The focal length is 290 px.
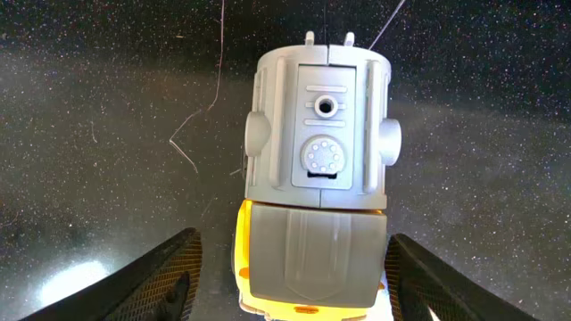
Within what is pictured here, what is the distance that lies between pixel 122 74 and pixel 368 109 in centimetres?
14.3

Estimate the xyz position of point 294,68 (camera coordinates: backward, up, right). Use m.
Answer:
(-0.088, 0.028, 0.005)

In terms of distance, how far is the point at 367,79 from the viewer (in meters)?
0.087

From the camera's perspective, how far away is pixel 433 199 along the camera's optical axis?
150 mm

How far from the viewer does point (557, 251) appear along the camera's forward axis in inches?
5.75

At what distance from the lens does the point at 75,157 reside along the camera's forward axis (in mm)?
158

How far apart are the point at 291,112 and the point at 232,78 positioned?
8.6 centimetres

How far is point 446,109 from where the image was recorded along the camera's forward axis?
15.6 centimetres

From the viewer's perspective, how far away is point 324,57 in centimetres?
8.7

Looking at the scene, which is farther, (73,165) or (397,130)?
(73,165)

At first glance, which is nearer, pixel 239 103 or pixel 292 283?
pixel 292 283

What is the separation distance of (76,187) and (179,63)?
0.290 ft

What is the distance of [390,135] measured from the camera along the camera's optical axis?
86 mm

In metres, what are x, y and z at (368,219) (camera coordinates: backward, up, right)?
(-0.082, -0.017, 0.026)

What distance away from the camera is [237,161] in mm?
155

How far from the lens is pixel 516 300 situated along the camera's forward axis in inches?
5.66

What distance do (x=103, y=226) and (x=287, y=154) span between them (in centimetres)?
12.4

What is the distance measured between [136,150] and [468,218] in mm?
180

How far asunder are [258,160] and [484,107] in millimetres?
138

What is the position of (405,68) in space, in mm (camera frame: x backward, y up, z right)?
(-159, 51, 70)

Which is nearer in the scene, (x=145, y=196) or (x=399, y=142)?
(x=399, y=142)
